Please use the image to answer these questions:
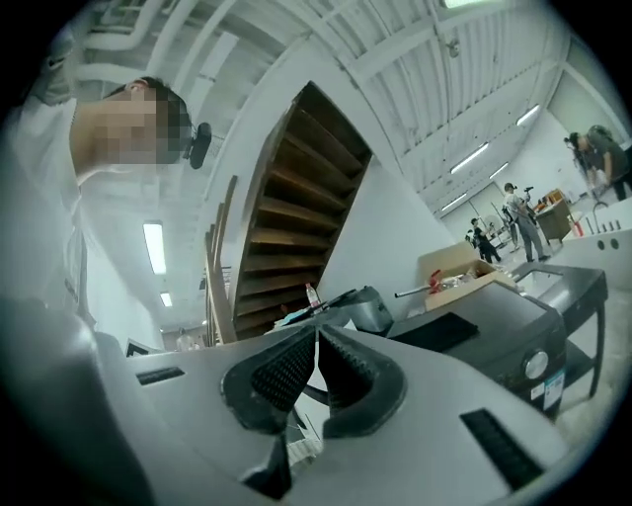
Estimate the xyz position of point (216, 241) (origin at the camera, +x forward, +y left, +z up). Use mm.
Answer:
(1346, 1017, 107)

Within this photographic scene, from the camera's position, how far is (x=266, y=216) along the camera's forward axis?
1.199 metres

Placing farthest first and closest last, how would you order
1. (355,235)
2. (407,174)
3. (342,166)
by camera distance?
(407,174) > (355,235) > (342,166)

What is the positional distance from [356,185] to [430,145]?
167.0 centimetres

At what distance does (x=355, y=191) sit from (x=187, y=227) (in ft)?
7.210

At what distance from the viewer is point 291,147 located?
1.022 meters

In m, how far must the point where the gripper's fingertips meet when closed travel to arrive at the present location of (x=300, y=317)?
0.844

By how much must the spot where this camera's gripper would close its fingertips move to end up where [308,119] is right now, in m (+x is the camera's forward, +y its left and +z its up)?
(0.850, 0.062, 1.113)

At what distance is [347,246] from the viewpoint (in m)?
1.918

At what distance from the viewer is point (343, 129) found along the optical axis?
1281 mm

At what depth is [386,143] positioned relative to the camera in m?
1.402

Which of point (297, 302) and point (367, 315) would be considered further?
point (297, 302)

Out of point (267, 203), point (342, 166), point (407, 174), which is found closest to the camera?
point (267, 203)

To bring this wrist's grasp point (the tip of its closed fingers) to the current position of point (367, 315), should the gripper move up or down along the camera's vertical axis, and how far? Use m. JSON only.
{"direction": "down", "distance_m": 0.499}

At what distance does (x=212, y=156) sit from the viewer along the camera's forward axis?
41.49 inches

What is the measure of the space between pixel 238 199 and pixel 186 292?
3.178 meters

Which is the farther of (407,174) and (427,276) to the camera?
(407,174)

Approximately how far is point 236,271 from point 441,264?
1.919 m

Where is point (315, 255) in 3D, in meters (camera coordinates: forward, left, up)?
(2.003, 0.023, -0.044)

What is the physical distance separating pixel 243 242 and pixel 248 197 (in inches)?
14.08

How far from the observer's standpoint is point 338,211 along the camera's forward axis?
73.10 inches

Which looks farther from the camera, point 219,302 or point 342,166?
point 342,166

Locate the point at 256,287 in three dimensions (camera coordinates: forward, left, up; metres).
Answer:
(1.432, 0.617, -0.353)

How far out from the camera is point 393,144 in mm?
1464

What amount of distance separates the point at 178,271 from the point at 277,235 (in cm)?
237.8

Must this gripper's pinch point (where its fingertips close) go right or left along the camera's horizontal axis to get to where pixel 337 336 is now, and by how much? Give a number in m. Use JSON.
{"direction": "right", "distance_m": 0.020}

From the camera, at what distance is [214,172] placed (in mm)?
1012
